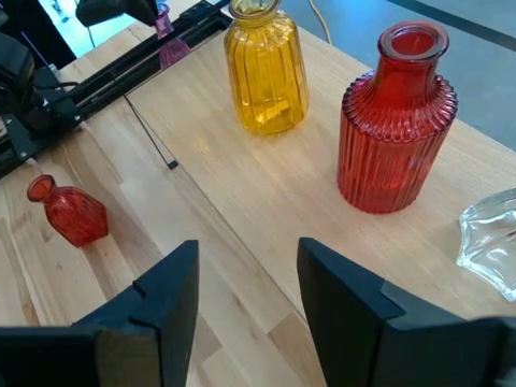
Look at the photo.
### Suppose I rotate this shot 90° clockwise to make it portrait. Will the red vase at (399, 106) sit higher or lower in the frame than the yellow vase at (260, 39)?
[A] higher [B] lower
B

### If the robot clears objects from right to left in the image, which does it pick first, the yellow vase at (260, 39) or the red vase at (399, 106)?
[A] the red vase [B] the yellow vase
A

